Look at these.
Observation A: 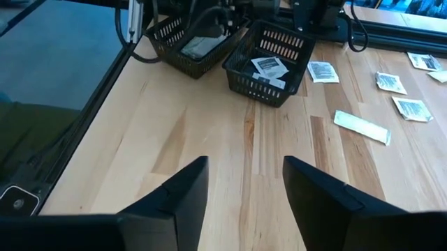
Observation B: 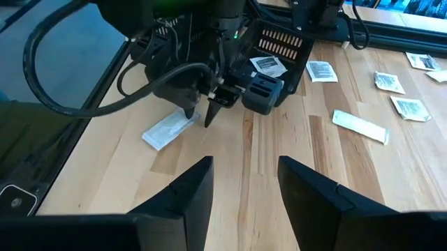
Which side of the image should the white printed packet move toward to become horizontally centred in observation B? left
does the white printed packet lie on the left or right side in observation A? right
